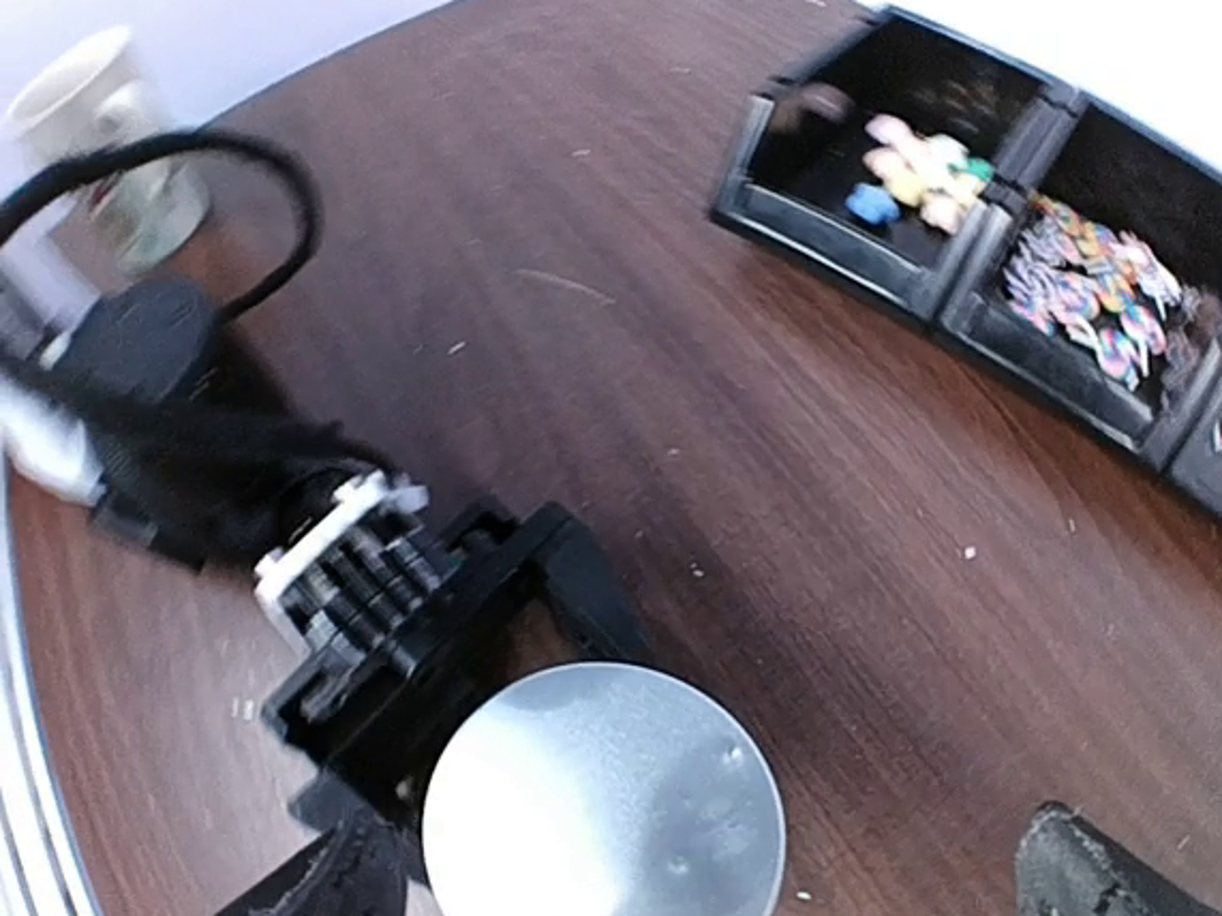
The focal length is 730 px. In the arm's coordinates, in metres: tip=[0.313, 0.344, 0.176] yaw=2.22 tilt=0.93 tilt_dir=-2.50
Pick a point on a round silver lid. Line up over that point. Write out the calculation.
Round silver lid: pixel (606, 814)
Going straight down, the gripper lands at: (706, 856)
Offset right in the picture ~ -0.023 m
Offset up in the picture ~ 0.010 m
Picture right, in the arm's axes = (cos(yaw), sin(yaw)) = (cos(2.22), sin(2.22)) = (-0.605, 0.797)
Picture up, in the arm's axes = (-sin(yaw), cos(yaw)) = (-0.797, -0.605)
Move = offset right * picture right + offset up * picture up = -0.023 * (-0.605, 0.797) + 0.010 * (-0.797, -0.605) = (0.006, -0.024) m
Goal = tip + move = (0.313, 0.344) + (0.006, -0.024) = (0.319, 0.320) m
Distance to move = sqrt(0.006**2 + (-0.024)**2) = 0.025 m
Already lined up (within 0.02 m)? 0.025 >= 0.02, so no
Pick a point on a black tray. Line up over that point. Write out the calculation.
Black tray: pixel (797, 165)
Going straight down, the gripper lands at: (706, 856)
Offset right in the picture ~ 0.056 m
Offset up in the picture ~ 0.327 m
Picture right, in the arm's axes = (cos(yaw), sin(yaw)) = (cos(2.22), sin(2.22)) = (-0.605, 0.797)
Picture up, in the arm's axes = (-sin(yaw), cos(yaw)) = (-0.797, -0.605)
Move = offset right * picture right + offset up * picture up = 0.056 * (-0.605, 0.797) + 0.327 * (-0.797, -0.605) = (-0.294, -0.153) m
Goal = tip + move = (0.313, 0.344) + (-0.294, -0.153) = (0.019, 0.191) m
Distance to move = sqrt((-0.294)**2 + (-0.153)**2) = 0.331 m
Already lined up (within 0.02 m)? 0.331 >= 0.02, so no
